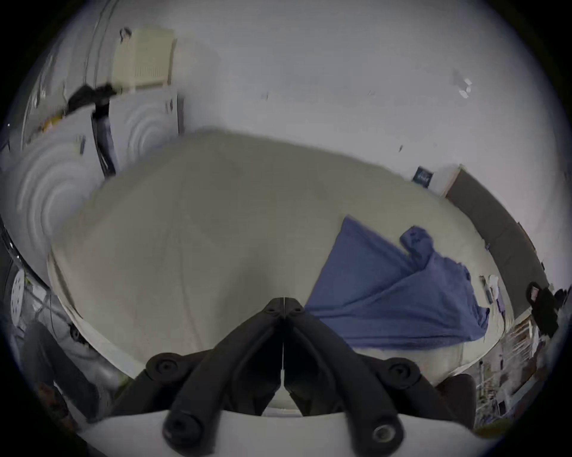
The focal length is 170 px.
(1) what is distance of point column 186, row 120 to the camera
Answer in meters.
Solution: about 0.950 meters
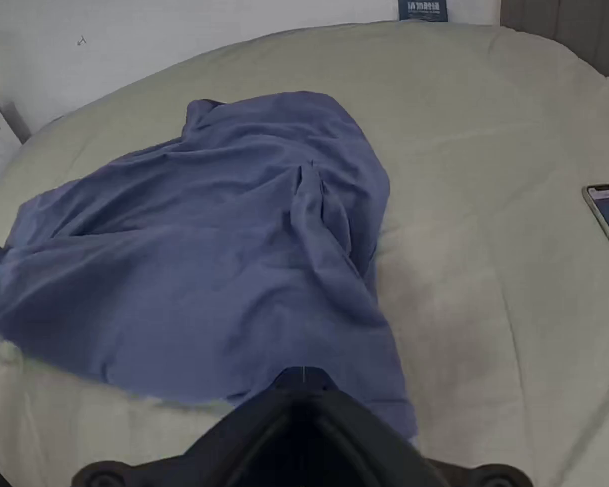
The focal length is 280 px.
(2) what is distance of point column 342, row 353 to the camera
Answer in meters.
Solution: about 0.156 meters
